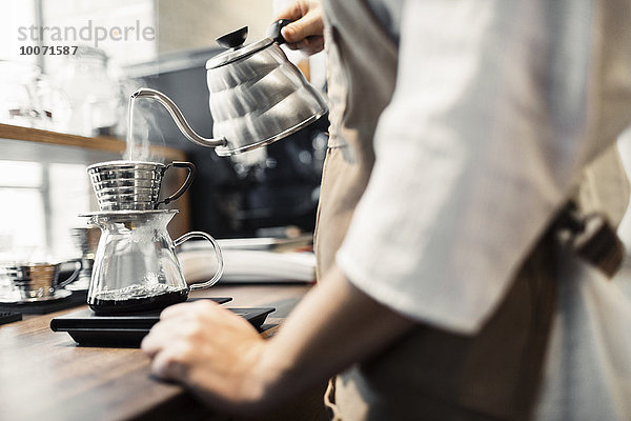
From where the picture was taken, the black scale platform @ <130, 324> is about 78.4 cm away.
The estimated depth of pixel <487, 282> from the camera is 54.5 cm.
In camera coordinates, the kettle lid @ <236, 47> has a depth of 84.4 cm.
